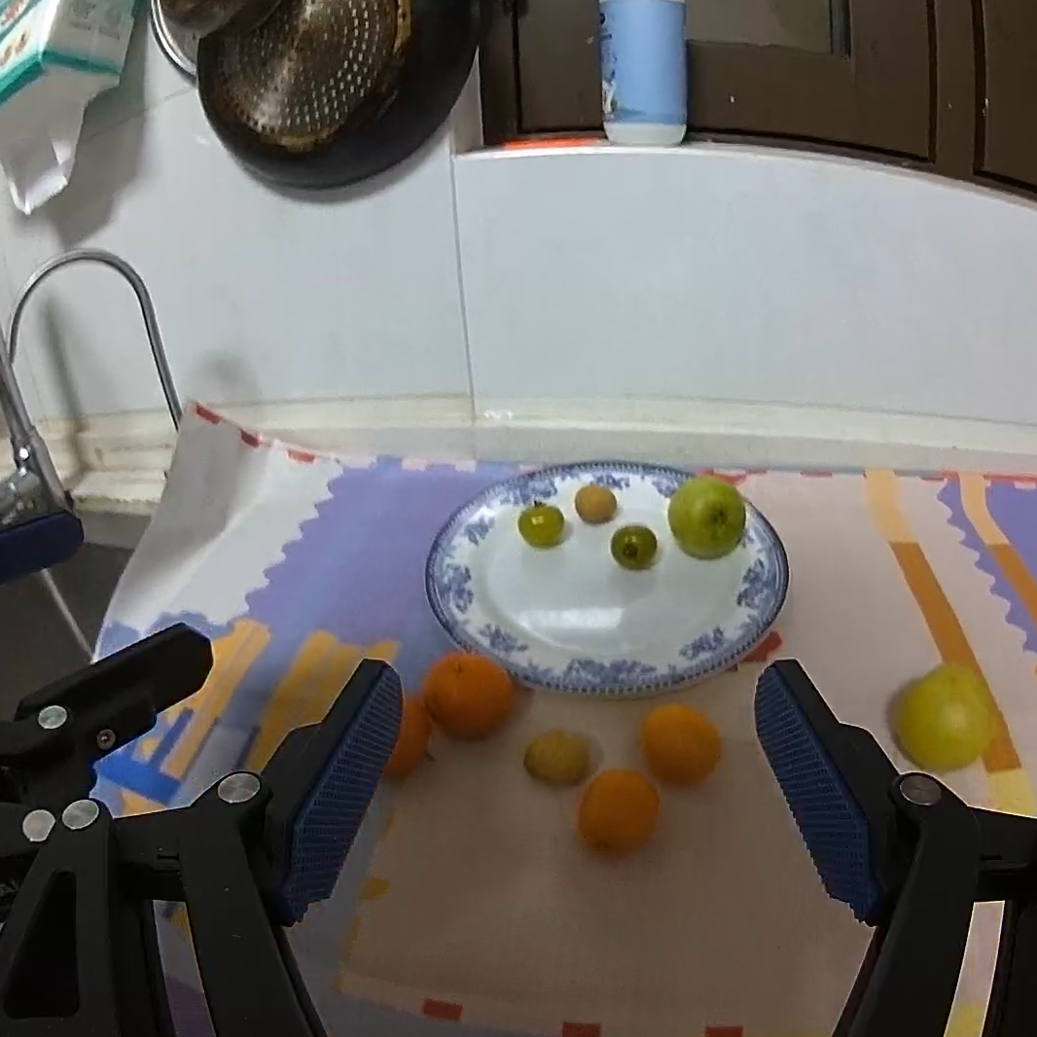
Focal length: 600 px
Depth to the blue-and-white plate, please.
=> around 0.33m
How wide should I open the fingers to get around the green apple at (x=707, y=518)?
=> around 0.05m
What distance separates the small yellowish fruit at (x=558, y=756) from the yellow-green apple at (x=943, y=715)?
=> around 0.17m
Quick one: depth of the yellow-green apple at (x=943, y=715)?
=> around 0.21m
